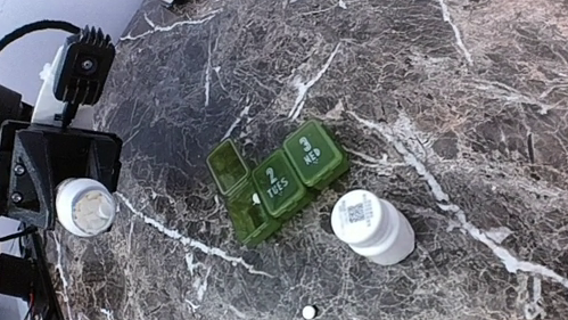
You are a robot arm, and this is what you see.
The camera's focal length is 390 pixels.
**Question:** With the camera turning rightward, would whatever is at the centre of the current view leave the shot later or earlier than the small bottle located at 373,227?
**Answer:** Earlier

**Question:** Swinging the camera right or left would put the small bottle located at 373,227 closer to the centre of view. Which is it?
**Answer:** Right

